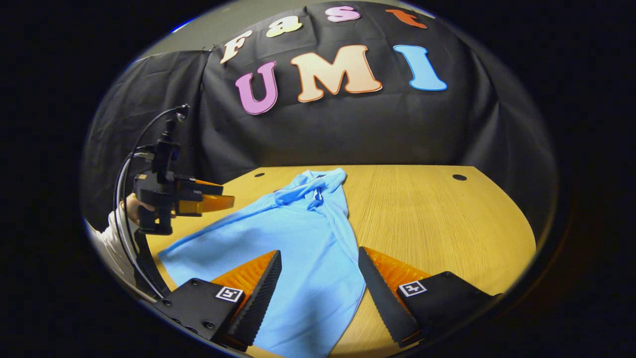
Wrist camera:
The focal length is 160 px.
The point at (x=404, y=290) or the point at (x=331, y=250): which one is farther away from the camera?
The point at (x=331, y=250)
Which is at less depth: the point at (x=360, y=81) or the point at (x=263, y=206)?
The point at (x=263, y=206)
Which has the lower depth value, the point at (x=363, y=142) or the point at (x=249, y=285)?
The point at (x=249, y=285)
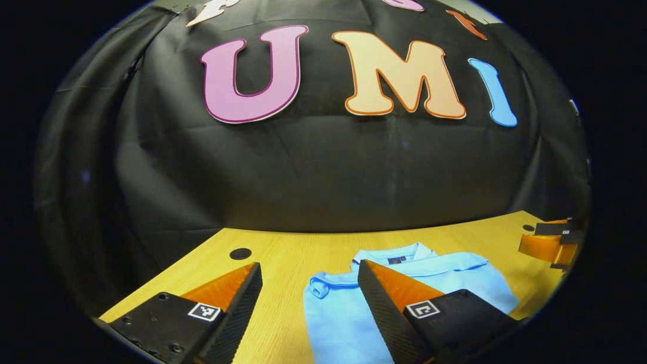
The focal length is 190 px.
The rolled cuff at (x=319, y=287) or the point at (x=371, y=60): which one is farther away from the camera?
The point at (x=371, y=60)
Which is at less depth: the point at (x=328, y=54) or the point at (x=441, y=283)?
The point at (x=441, y=283)
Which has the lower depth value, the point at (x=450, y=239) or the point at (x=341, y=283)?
The point at (x=341, y=283)
